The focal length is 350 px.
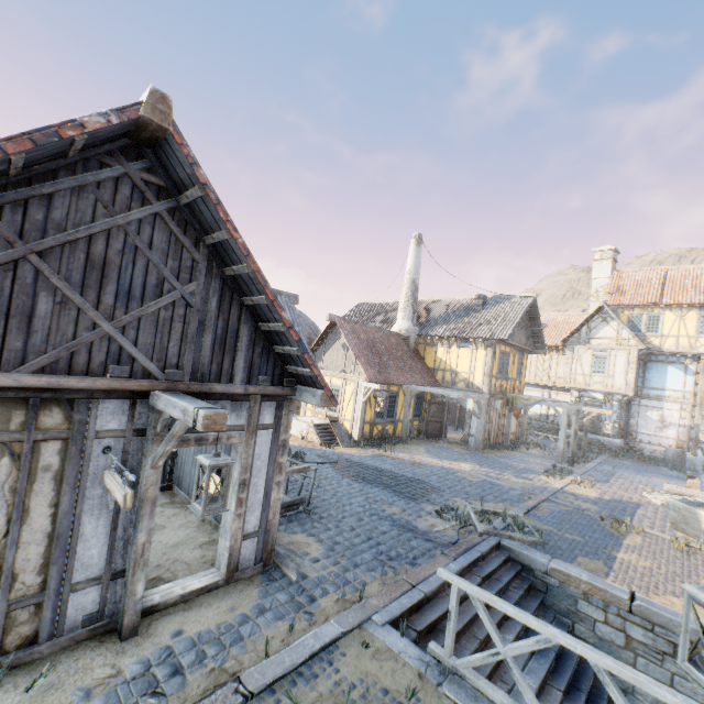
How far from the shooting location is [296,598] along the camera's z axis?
5.32 m

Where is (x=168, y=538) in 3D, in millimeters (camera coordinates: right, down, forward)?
(-3378, 3439, 6492)

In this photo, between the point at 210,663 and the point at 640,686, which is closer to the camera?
the point at 640,686

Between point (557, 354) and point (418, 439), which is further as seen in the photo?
point (557, 354)

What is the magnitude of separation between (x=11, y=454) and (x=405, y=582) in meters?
5.78

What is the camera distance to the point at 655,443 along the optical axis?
22438 millimetres

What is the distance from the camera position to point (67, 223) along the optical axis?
3.58m

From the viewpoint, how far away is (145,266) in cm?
412

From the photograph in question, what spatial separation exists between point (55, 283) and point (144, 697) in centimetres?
429

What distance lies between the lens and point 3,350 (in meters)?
3.31

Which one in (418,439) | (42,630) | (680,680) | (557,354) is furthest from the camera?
(557,354)

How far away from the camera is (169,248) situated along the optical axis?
429cm

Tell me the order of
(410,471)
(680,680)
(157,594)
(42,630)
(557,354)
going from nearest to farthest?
(42,630) → (157,594) → (680,680) → (410,471) → (557,354)

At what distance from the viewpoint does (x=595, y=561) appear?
7863 millimetres

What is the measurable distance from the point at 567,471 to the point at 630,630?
33.1 feet

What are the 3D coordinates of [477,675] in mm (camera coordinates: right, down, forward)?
(1476, 3796, 4125)

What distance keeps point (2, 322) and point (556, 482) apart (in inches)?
655

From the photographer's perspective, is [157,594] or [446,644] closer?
[446,644]

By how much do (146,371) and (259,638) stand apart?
12.0 feet

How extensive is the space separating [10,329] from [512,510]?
11363mm

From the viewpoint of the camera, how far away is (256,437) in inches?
222

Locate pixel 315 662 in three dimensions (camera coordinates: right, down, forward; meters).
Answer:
(-0.44, 3.75, 4.25)

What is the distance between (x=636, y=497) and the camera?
13367mm
